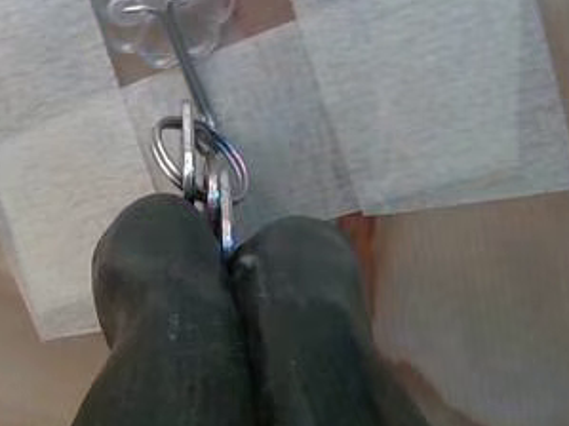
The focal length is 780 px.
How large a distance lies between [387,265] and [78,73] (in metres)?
0.065

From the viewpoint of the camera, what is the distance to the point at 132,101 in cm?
13.5

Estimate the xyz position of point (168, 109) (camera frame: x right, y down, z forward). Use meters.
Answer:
(-0.021, -0.018, 0.135)

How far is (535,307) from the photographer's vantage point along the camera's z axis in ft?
0.461

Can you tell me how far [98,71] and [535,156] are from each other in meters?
0.075

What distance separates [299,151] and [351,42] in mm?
20

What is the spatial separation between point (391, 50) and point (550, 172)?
0.108 feet

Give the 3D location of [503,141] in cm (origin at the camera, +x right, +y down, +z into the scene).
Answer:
(3.5, -1.2, 13.1)

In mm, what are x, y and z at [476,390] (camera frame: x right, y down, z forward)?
(35, 33, 148)

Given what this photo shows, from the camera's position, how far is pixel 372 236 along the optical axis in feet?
0.455

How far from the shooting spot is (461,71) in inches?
5.04

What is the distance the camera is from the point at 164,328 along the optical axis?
7.3cm

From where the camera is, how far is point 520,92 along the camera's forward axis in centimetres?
12.8

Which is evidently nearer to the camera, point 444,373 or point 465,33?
point 465,33

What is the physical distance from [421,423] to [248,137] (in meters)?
0.073

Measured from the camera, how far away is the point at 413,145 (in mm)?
133

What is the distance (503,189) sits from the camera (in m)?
0.134

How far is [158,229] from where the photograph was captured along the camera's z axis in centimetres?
9.9
